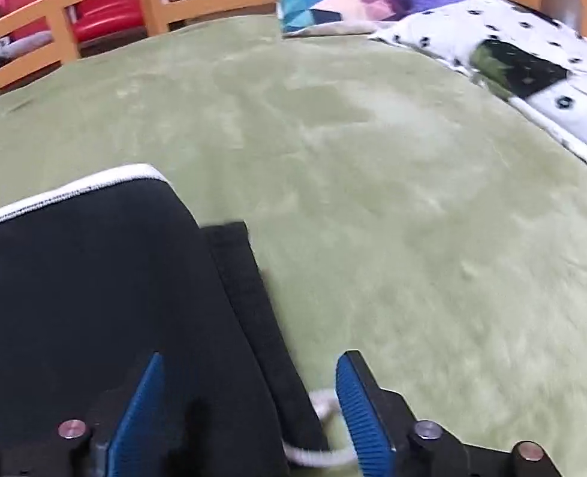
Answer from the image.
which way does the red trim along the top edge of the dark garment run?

that trim is white, not red; it slopes up to the right

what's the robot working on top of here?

a pale green fabric surface, maybe a bed

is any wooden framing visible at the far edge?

Yes, there's some light wood framing at the top left.

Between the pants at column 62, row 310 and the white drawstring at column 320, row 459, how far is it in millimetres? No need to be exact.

175

